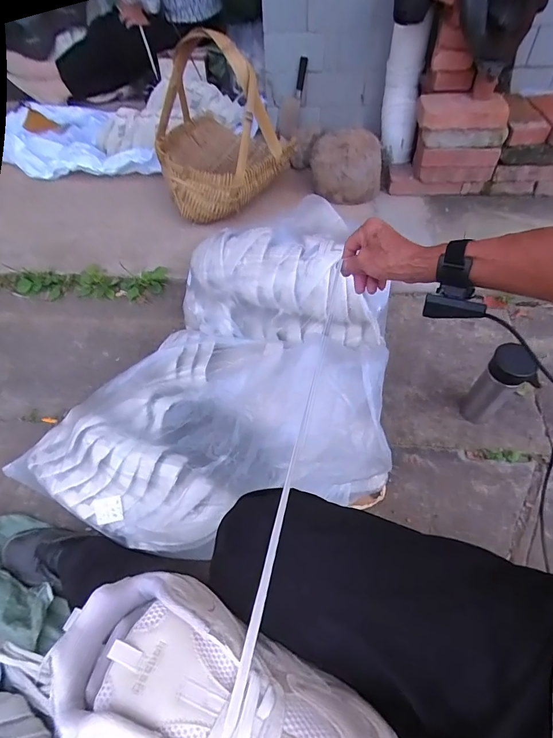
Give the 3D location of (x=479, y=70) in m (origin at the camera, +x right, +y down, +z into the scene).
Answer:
(0.529, -0.778, 1.024)

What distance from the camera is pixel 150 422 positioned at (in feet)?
2.19

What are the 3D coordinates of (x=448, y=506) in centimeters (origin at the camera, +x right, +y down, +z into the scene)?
(33.7, 26.9, 76.8)

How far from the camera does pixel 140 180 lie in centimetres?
137.0

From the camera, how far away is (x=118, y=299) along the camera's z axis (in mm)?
1132

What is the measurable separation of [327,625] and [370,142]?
1317mm

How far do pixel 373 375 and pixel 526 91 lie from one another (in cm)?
130.2

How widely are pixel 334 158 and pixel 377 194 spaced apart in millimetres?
245

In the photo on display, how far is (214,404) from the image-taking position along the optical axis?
0.68 meters

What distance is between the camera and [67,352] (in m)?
1.04

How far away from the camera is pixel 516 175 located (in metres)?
1.25

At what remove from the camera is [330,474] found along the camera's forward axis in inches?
26.09

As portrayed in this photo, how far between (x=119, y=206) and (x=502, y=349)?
1.24 m

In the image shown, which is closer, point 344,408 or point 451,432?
point 344,408

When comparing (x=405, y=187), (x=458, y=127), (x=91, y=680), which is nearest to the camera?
(x=91, y=680)

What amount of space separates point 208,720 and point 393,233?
0.51 m

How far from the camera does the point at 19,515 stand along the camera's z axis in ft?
2.52

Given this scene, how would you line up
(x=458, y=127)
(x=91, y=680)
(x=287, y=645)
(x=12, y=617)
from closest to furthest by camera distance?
(x=91, y=680), (x=287, y=645), (x=12, y=617), (x=458, y=127)

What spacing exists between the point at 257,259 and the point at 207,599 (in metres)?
0.66

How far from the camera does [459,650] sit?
0.30 m

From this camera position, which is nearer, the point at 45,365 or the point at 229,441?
the point at 229,441

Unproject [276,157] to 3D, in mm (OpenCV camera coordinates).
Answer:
(1, -643, 1194)
